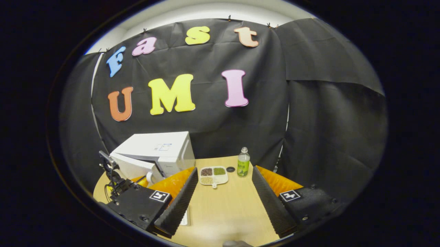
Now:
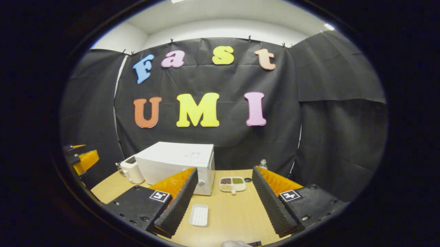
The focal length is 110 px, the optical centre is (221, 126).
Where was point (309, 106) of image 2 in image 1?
[298, 85]
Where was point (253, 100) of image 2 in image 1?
[232, 79]
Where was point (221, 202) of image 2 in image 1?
[202, 198]
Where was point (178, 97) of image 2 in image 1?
[149, 83]
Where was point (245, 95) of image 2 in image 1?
[223, 73]
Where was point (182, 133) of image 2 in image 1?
[157, 122]
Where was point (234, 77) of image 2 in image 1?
[210, 55]
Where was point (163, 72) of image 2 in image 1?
[134, 61]
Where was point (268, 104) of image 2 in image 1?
[250, 82]
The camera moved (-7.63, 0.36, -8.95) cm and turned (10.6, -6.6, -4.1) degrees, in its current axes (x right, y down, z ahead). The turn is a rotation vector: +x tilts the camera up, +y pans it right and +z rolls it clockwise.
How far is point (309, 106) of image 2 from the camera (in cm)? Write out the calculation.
In image 1: (298, 85)
Lens distortion: too large to triangulate
Depth ≈ 68.2 cm
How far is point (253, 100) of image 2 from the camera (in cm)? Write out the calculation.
In image 1: (232, 79)
Lens distortion: too large to triangulate
Depth ≈ 84.5 cm
